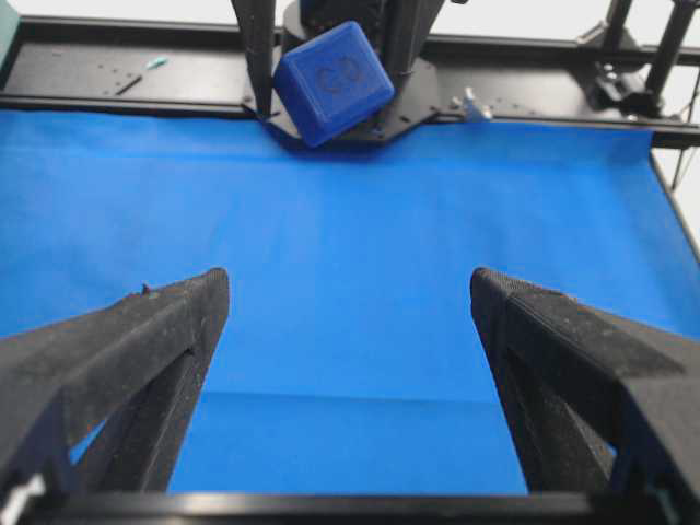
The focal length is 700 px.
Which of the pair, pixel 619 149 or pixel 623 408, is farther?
pixel 619 149

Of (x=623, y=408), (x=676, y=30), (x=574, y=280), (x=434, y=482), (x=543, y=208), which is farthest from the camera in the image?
(x=676, y=30)

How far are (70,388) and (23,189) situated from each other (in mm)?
591

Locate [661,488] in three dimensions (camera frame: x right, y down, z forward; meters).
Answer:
(0.039, 0.028, 0.084)

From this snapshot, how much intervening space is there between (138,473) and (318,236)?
1.573 ft

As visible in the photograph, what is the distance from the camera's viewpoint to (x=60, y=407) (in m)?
0.09

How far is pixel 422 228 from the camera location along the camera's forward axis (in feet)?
2.01

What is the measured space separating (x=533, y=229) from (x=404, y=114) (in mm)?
173

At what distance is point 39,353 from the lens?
103 millimetres

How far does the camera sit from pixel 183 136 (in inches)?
26.87

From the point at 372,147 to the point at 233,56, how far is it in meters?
0.23

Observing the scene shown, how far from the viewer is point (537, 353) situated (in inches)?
4.74

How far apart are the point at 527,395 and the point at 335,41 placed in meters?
0.26

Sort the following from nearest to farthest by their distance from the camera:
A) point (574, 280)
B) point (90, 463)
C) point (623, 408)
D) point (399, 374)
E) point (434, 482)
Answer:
point (623, 408)
point (90, 463)
point (434, 482)
point (399, 374)
point (574, 280)

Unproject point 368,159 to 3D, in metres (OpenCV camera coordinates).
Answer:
(0.029, -0.095, 0.672)

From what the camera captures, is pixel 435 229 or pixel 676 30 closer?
pixel 435 229

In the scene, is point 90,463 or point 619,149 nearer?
point 90,463

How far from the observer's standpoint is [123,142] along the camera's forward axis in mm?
673

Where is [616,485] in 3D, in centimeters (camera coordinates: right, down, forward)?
(3.7, 3.0, 9.2)

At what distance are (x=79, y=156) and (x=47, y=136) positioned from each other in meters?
0.05

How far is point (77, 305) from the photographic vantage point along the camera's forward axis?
538 millimetres

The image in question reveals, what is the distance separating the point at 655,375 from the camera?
92mm

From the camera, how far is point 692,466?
0.08 metres
